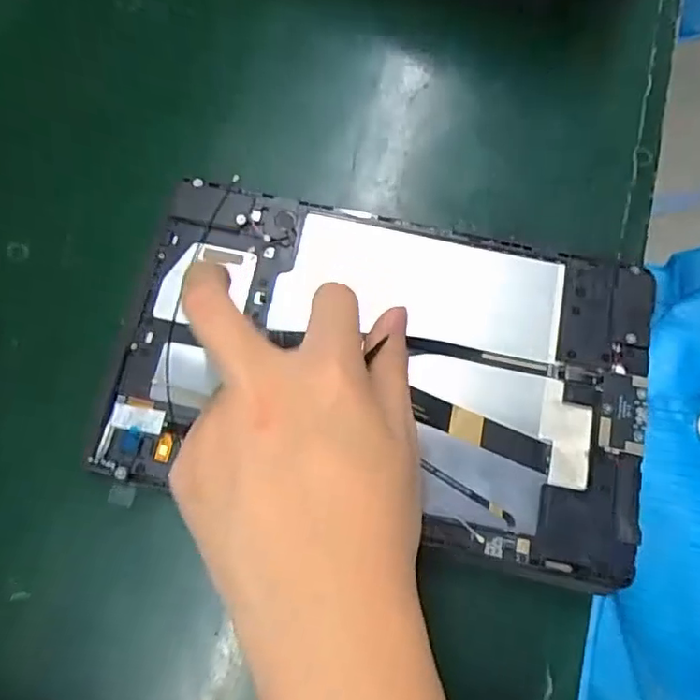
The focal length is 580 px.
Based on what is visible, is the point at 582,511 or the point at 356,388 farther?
the point at 582,511

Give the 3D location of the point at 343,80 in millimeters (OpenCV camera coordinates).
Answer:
(-4, -159, 343)

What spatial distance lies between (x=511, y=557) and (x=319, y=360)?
12.4 centimetres

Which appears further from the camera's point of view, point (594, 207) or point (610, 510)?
point (594, 207)

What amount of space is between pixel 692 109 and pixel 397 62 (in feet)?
3.114

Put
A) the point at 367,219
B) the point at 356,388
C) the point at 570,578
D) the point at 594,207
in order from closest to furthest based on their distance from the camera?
1. the point at 356,388
2. the point at 570,578
3. the point at 367,219
4. the point at 594,207

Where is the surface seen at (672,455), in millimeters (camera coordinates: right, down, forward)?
(165, 54, 297)

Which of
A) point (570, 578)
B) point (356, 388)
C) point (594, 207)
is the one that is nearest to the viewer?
point (356, 388)

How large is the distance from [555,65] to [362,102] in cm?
12.3

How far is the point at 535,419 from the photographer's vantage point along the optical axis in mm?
329

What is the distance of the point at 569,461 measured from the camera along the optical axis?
0.263m

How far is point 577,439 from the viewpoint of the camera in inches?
10.46

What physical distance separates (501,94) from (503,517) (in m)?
0.247

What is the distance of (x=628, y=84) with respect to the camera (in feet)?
1.145

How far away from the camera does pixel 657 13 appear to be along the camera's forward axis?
356mm

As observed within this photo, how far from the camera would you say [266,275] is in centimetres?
28.4

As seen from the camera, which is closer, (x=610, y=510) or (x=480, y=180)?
(x=610, y=510)

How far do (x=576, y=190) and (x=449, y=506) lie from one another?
0.645 ft

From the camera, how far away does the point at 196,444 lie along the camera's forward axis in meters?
0.201

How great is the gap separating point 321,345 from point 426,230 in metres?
0.110

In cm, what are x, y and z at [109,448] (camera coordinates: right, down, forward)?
(-10.5, 4.3, 25.5)

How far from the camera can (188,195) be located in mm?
289

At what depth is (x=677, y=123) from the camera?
1081 mm
